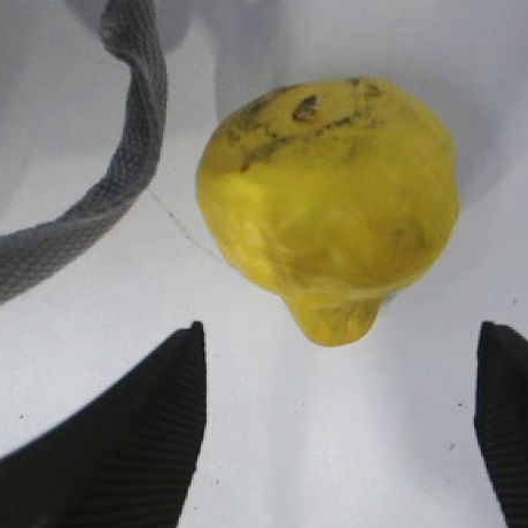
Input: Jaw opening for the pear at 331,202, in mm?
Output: 66 mm
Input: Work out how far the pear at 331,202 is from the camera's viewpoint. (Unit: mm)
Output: 132 mm
